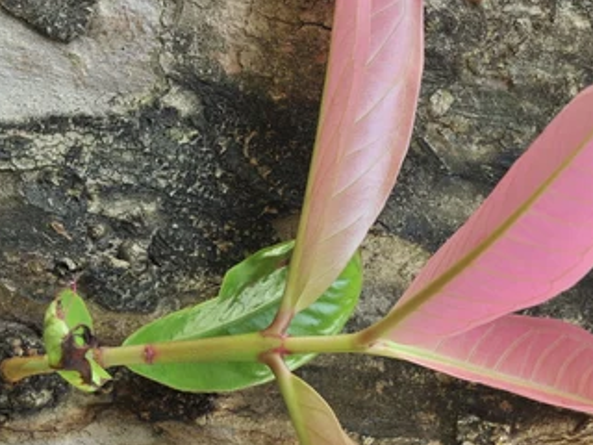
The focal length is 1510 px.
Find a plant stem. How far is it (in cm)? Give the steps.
Location: (193, 351)
Edges: (0, 366), (356, 340)
Apparent size = √((356 - 0)² + (366 - 340)²) = 357 px
Actual size ≈ 9.2 cm
Distance from the camera = focal length · actual size / apparent size = 1510 · 9.2 / 357 = 38.9 cm
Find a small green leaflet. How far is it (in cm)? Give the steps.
Location: (243, 317)
Edges: (132, 369), (360, 271)
Apparent size = √((360 - 132)² + (369 - 271)²) = 248 px
Actual size ≈ 6.8 cm
Distance from the camera = focal length · actual size / apparent size = 1510 · 6.8 / 248 = 41.4 cm
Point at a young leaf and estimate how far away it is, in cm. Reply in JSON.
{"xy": [549, 204], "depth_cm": 33.9}
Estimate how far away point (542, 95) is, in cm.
44.0
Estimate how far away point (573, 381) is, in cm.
38.3
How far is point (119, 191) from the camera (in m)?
0.426
